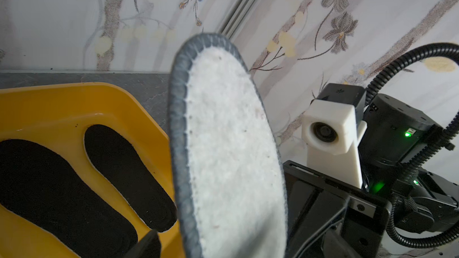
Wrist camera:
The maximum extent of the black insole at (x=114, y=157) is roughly 229 millimeters.
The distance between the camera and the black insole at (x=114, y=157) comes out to 351 millimeters.
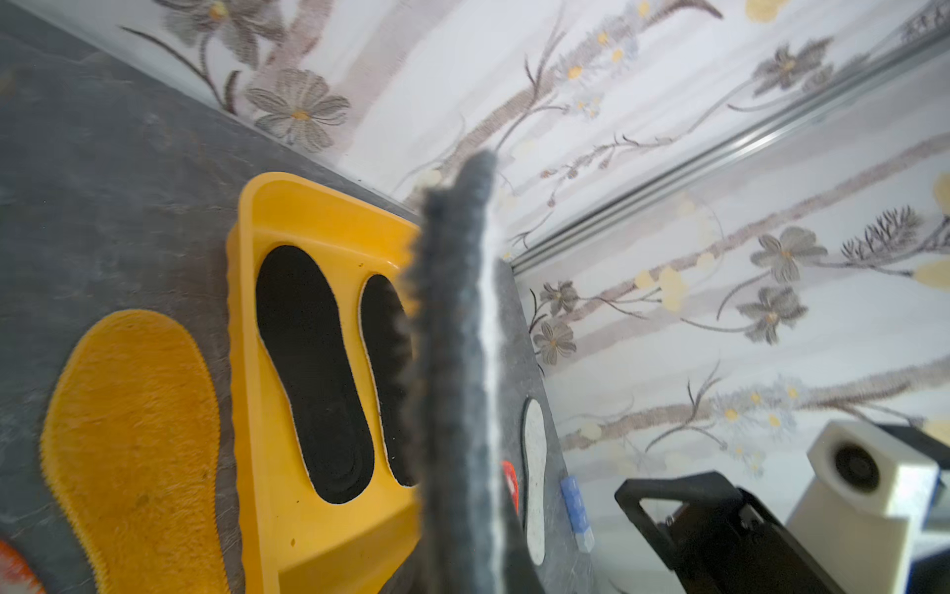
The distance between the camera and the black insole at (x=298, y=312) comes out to 312 millimeters.
